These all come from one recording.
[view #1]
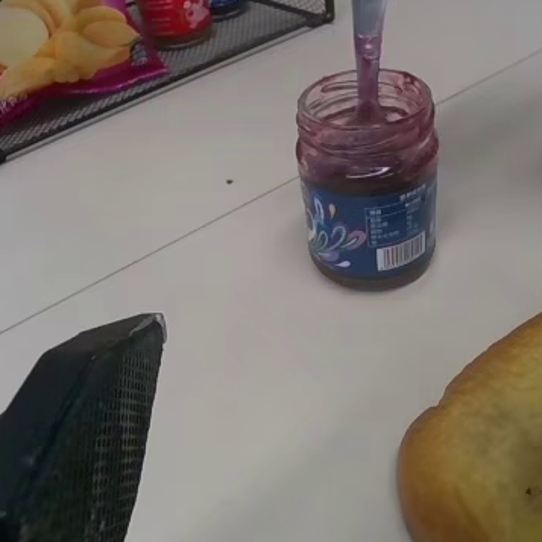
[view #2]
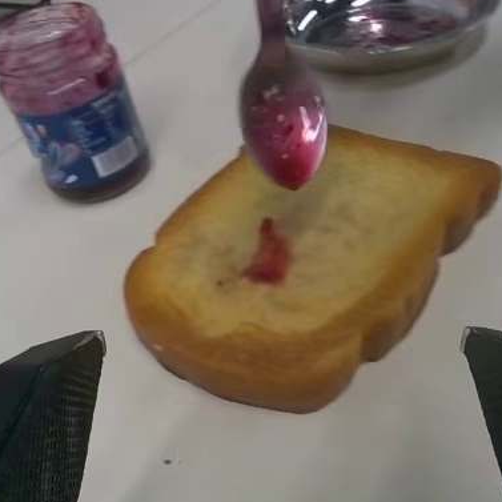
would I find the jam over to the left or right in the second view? left
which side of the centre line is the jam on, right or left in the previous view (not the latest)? right
